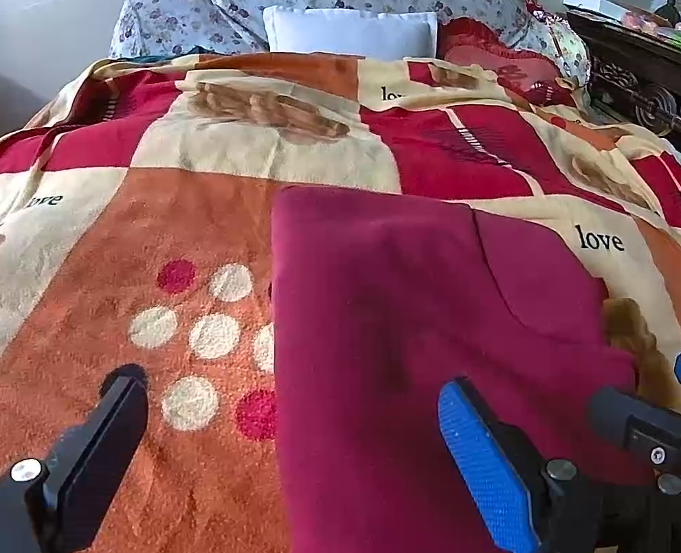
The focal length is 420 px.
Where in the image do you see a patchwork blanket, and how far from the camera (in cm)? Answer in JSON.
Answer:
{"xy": [187, 216], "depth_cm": 33.0}

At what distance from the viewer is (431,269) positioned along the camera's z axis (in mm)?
230

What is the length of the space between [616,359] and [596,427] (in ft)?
0.179

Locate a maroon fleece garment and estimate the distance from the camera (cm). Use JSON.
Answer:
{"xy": [407, 354], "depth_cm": 19.2}

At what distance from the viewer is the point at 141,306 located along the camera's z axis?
0.261m

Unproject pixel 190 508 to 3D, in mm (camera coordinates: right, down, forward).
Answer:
(-68, 111, 169)

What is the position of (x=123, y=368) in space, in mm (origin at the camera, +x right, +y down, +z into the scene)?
(-127, 56, 222)

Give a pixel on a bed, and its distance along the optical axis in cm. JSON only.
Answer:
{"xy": [21, 399], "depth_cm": 18.4}

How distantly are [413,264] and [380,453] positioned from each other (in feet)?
0.359

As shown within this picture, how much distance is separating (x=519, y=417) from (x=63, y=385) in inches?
9.39

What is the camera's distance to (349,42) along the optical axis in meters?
0.817

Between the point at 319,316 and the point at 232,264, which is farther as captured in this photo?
the point at 232,264

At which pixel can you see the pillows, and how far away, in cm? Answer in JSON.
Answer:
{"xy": [352, 31], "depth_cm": 82.2}

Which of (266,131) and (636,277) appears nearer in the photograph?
(636,277)

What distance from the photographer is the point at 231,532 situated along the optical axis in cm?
16.4

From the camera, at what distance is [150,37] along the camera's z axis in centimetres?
82.4

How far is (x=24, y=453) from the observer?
0.535 feet

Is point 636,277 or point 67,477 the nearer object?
point 67,477

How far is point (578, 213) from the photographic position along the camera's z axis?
14.02 inches

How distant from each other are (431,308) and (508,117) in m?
0.456

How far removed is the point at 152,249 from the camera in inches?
11.77
